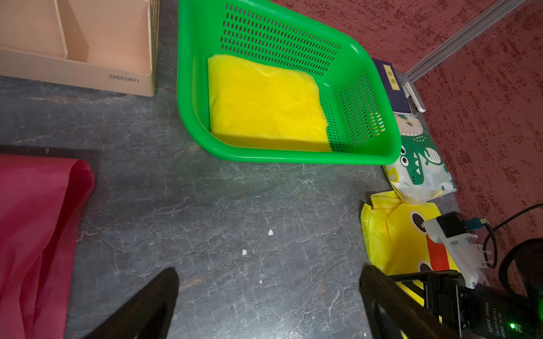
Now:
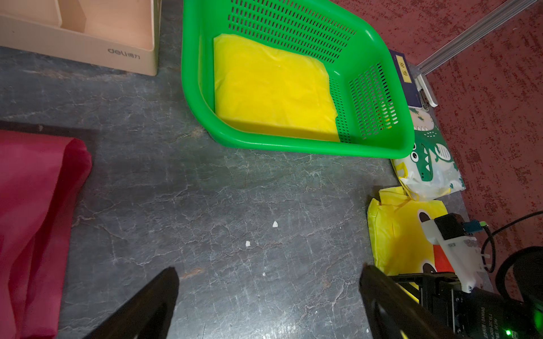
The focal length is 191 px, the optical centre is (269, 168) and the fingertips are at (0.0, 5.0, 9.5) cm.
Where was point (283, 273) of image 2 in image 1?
[279, 280]
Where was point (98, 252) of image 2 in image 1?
[101, 265]
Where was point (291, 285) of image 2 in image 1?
[288, 292]
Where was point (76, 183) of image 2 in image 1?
[81, 201]
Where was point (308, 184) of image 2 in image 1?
[301, 192]
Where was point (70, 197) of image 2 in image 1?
[75, 214]
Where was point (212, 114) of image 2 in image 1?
[205, 131]
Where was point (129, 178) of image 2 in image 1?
[130, 193]
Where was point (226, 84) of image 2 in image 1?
[219, 101]
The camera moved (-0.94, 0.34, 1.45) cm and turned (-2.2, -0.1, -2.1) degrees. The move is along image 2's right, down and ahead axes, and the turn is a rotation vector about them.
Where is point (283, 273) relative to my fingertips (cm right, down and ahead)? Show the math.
In image 1: (279, 280)
Lens distortion: small
Without the rotation = (279, 280) rotated by (2.2, 0.1, 2.1) degrees = (275, 271)
Parallax in x = 275 - 283 = -8 px, too small to triangulate
Depth by eye: about 26.9 cm
Right of the camera: about 2.0 cm
Down from the camera: about 13.9 cm
Offset = (right, down, depth) - fingertips = (2.0, 13.9, 26.9) - (0.0, 5.0, 9.5) = (2.0, 8.9, 17.4) cm
Between the fingers? no
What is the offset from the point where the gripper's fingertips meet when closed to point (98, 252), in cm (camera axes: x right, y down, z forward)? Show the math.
In image 1: (101, 265)
Lens distortion: small
Without the rotation = (101, 265) rotated by (2.2, 0.1, 2.1) degrees = (101, 250)
Parallax in x = 101 - 98 = 3 px, too small to triangulate
Depth by eye: about 19.5 cm
Right of the camera: about -17.5 cm
Down from the camera: about 8.1 cm
Offset = (right, down, depth) - fingertips = (-17.5, 8.1, 19.5) - (0.0, 5.0, 9.5) = (-17.5, 3.1, 10.0) cm
Between the fingers? no
